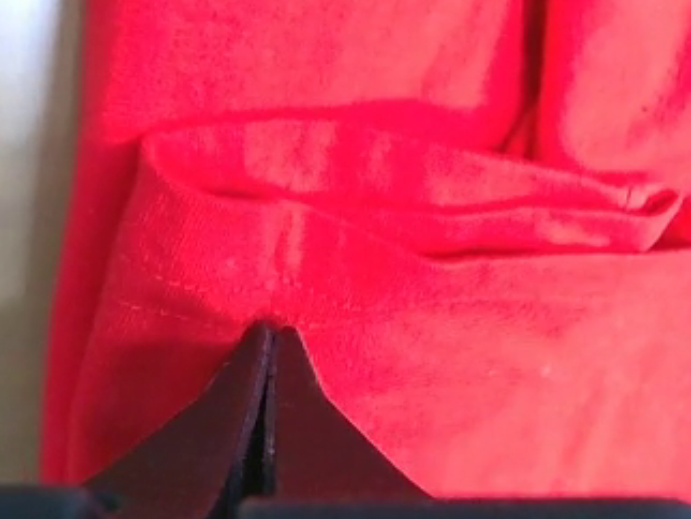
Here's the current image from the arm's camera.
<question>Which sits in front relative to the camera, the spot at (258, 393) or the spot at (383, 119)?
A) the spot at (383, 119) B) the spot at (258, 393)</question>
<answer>B</answer>
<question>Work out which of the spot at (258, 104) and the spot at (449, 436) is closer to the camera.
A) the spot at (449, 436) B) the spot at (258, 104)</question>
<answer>B</answer>
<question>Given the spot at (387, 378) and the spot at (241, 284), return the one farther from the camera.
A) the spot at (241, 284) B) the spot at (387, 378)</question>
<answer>B</answer>
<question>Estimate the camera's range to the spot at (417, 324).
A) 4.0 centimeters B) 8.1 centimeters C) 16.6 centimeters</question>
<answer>C</answer>
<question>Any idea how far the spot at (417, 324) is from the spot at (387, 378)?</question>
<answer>1.2 centimeters</answer>
